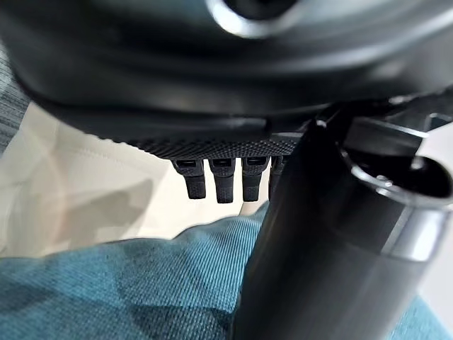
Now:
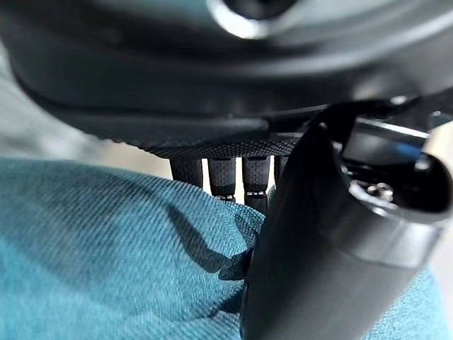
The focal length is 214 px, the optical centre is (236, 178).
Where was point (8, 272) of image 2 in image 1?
out of view
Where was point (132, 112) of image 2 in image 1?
on the gripper
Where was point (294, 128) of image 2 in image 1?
on the gripper
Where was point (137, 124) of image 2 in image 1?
on the gripper
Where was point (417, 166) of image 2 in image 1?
on the gripper
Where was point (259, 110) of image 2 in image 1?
on the gripper
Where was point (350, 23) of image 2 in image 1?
on the gripper
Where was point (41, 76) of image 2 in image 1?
on the gripper
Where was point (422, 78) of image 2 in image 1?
on the gripper
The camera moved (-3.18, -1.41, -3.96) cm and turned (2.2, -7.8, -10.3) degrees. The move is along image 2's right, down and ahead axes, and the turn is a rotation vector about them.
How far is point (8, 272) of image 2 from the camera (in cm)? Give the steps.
Same point in image 1: out of view, so can't triangulate
Depth ≈ 7.6 cm
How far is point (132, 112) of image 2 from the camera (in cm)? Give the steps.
Same point in image 1: it moves with the camera, so can't triangulate
Depth ≈ 6.1 cm
